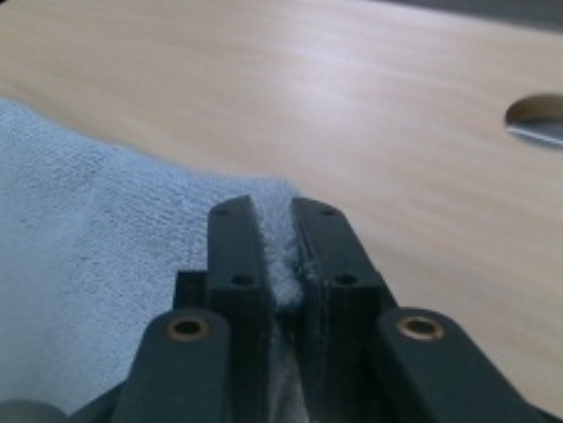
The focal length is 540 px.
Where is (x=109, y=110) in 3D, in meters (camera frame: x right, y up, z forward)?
(-0.128, 0.075, 0.387)

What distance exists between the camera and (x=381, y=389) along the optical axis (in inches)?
3.06

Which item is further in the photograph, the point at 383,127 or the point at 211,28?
the point at 211,28

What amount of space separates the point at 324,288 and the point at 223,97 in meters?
0.313

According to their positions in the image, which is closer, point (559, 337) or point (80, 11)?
point (559, 337)

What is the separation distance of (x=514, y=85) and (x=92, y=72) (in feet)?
1.019

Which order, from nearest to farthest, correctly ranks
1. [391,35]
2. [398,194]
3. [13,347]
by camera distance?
[13,347] → [398,194] → [391,35]

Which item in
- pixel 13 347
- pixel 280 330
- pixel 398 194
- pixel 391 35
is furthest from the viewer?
pixel 391 35

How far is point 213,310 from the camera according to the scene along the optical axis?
0.077 m

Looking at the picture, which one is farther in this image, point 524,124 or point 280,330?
point 524,124

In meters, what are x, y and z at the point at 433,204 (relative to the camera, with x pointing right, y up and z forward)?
(0.077, 0.004, 0.285)

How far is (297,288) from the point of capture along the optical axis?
96 millimetres

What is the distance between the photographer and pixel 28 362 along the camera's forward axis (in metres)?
0.188

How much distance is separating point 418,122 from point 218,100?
136 mm

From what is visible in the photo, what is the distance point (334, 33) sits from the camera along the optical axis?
0.410m

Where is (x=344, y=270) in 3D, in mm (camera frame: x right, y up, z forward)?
(9, -9, 84)

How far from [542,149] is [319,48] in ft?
0.563

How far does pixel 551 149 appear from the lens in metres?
0.300

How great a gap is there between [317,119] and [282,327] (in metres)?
0.262

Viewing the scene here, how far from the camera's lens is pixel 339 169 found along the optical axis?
312mm

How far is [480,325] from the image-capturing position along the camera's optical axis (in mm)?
237

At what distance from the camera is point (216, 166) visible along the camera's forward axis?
328mm

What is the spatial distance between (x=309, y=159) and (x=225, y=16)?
201mm
